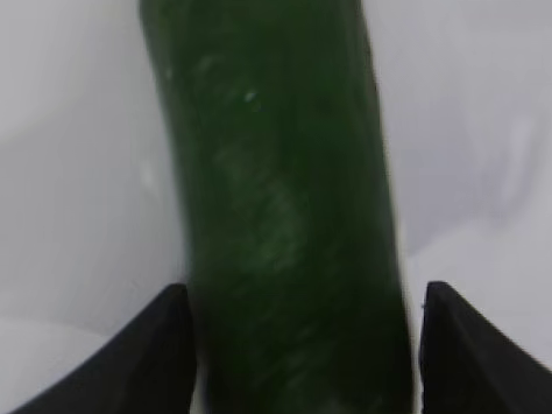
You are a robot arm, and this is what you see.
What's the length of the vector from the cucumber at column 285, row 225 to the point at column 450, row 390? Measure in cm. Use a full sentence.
Taking depth into account, the cucumber at column 285, row 225 and the point at column 450, row 390 are 4.2 centimeters apart.
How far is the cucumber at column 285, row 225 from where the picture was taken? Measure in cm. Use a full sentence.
The range from the camera to the cucumber at column 285, row 225 is 9.2 centimeters.
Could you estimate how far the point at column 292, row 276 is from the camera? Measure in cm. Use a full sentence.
The range from the camera to the point at column 292, row 276 is 9.2 centimeters.
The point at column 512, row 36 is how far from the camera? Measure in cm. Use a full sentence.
Looking through the camera, the point at column 512, row 36 is about 14.1 centimeters away.
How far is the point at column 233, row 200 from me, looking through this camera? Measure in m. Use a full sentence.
Measured from the camera, the point at column 233, row 200 is 0.093 meters away.
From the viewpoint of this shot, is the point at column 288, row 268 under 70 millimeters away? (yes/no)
no
